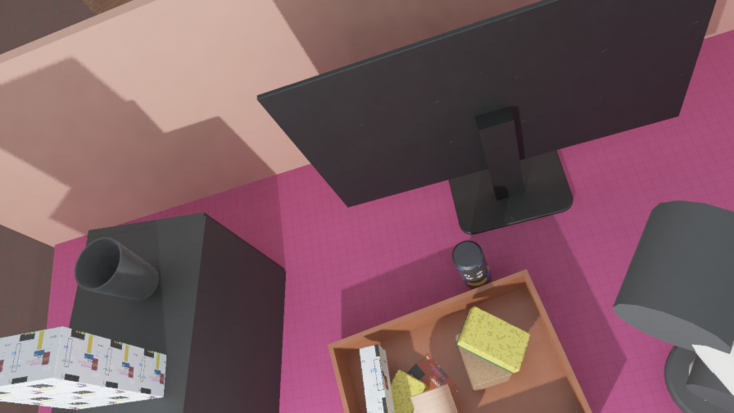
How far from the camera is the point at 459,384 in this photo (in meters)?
1.00

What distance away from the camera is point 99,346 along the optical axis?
2.384 feet

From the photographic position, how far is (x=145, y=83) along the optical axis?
985 mm

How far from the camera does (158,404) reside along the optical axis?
82.5 centimetres

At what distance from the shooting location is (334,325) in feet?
3.69

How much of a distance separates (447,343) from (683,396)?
380 mm

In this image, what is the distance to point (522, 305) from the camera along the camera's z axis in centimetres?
102.5

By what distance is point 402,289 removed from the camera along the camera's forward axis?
1110 mm

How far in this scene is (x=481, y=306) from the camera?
1.05m

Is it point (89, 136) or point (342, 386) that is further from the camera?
point (89, 136)

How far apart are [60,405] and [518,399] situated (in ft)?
2.36

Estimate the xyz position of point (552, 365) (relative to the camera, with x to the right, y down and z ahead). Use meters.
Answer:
(0.318, 0.272, 0.970)

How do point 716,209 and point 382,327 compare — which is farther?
point 382,327

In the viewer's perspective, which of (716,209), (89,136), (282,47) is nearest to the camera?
(716,209)

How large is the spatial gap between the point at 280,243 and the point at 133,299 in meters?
0.39

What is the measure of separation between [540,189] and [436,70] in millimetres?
427

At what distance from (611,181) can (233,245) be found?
712 millimetres

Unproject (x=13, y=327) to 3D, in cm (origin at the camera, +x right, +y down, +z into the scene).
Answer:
(-145.5, 49.7, 233.0)

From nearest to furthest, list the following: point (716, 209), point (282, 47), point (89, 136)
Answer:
point (716, 209), point (282, 47), point (89, 136)

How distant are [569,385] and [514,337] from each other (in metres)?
0.13

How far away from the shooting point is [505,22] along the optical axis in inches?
28.16

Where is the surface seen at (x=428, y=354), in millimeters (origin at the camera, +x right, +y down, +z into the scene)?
(114, 272, 1041)
